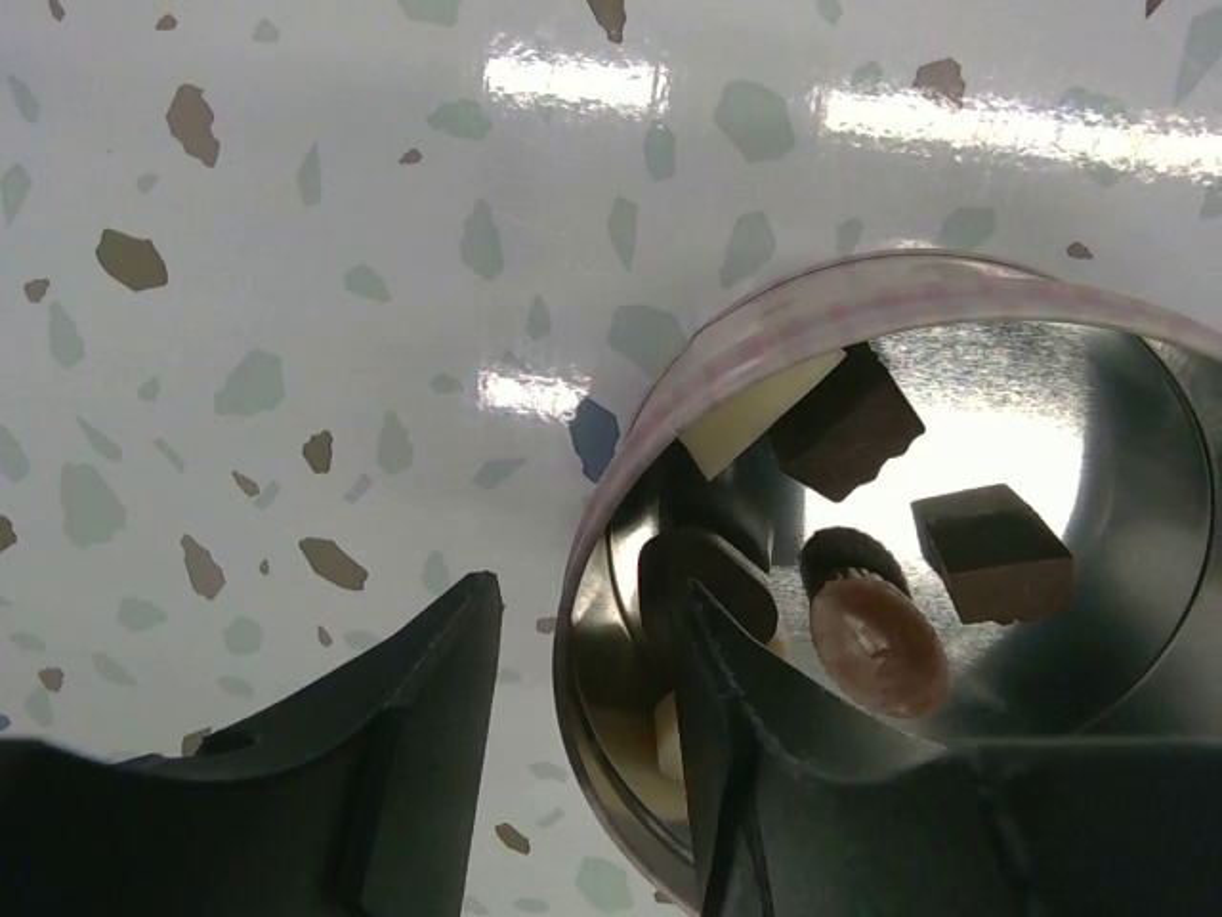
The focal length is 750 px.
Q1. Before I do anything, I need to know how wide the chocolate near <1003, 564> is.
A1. Around 0.024 m.

